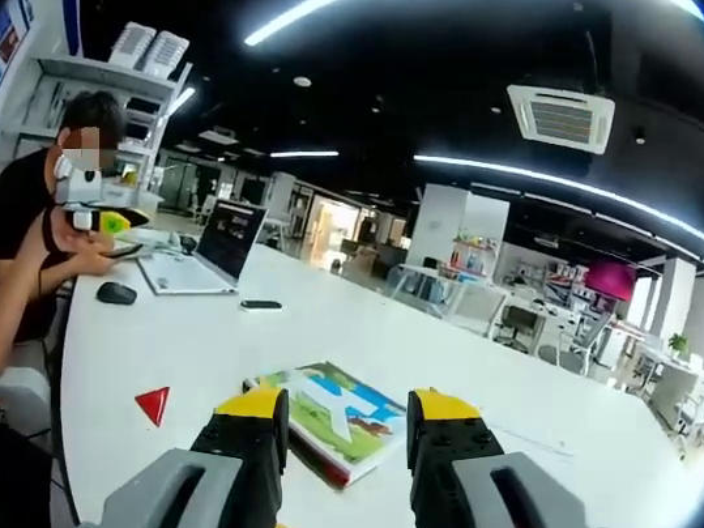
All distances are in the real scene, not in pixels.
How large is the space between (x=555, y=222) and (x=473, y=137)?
301.2 centimetres

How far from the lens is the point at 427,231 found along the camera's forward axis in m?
4.947

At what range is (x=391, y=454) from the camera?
29.9 centimetres

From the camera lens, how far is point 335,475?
233 mm

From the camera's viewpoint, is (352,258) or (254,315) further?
(352,258)

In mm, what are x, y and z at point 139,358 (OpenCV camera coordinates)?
(-325, 146, 311)

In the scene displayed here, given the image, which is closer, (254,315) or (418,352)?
(254,315)

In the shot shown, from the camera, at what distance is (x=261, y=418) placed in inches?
3.29

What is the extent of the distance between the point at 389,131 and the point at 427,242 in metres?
2.170

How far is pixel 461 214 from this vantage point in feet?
15.354

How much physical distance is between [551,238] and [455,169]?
2.446 meters

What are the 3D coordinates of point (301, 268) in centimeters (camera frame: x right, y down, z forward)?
(-27.1, 2.4, 145.5)

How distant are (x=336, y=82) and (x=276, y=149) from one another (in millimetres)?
2498

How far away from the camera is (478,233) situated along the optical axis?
3939mm

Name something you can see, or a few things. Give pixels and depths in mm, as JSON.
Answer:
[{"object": "pattern book", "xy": [333, 416], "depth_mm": 326}, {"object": "red triangle", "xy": [154, 404], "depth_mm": 246}]

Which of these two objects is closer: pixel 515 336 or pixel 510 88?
pixel 510 88

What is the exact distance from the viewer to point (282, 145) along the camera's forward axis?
482.8cm

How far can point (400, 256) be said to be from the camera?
5202mm
